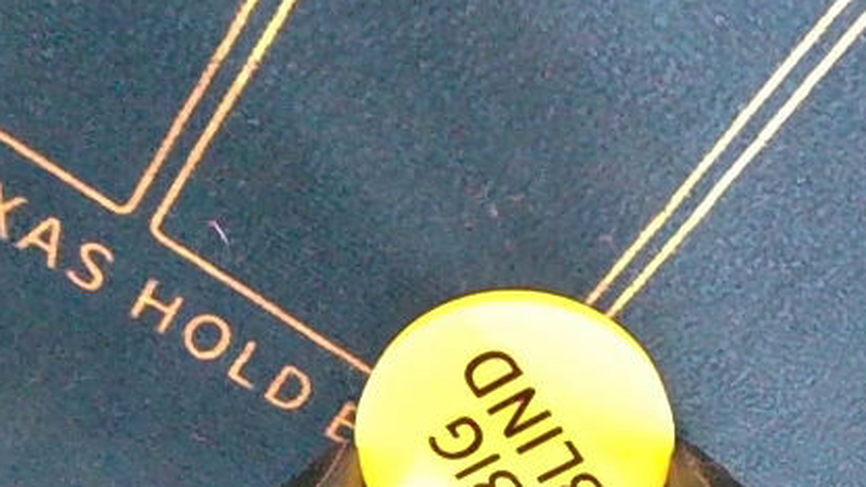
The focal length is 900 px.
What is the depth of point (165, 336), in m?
0.140
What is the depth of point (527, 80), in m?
0.123
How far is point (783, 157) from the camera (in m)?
0.128
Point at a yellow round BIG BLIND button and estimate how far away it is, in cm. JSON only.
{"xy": [515, 433], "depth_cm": 13.7}
